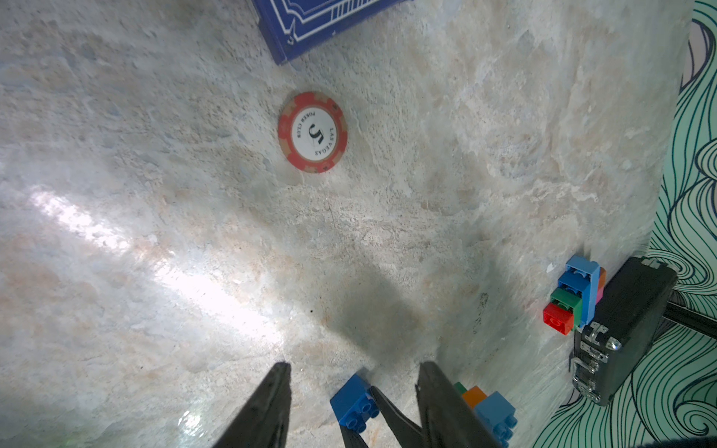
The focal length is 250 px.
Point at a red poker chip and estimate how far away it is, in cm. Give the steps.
Location: (312, 122)
Opposite edges: (278, 132), (347, 132)
Size in the image = 347 − 278 = 69 px
Real size ≈ 3.9 cm
Depth = focal length × real size ÷ size in the image = 250 × 3.9 ÷ 69 = 14.1 cm
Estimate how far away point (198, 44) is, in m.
0.107
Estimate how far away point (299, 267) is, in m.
0.165
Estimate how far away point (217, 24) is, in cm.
10.8
